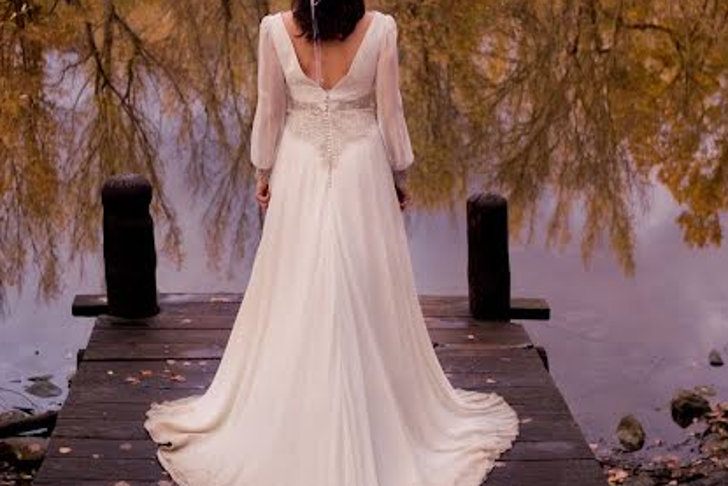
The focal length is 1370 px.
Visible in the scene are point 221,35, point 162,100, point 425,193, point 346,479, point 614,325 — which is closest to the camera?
point 346,479

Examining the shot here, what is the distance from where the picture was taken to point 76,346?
1078 cm

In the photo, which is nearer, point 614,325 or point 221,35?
point 614,325

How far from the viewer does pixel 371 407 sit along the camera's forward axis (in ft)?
19.2

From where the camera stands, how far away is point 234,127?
59.4 ft

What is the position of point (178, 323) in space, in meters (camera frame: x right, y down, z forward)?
(-1.12, 0.48, 8.29)

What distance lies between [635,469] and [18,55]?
50.1 ft

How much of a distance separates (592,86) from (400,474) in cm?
1518

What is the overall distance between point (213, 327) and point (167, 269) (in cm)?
497

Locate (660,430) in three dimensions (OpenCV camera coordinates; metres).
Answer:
(2.01, 1.26, 9.44)

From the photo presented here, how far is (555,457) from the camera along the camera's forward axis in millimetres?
6421

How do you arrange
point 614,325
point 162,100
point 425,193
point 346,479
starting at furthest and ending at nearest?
point 162,100, point 425,193, point 614,325, point 346,479

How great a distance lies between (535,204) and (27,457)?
311 inches

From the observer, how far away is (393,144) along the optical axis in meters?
6.29

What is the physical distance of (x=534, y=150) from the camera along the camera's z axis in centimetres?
1716

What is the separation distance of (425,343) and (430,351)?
99 millimetres

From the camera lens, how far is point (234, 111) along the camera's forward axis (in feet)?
62.0

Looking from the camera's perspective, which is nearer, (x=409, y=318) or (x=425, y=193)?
(x=409, y=318)

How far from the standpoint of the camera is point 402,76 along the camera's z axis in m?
20.9

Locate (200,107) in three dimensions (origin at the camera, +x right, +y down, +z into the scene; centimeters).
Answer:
(-228, -189, 1897)

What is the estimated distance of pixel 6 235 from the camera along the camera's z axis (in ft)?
43.5

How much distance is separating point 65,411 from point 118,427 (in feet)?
1.10

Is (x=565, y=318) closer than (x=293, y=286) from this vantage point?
No
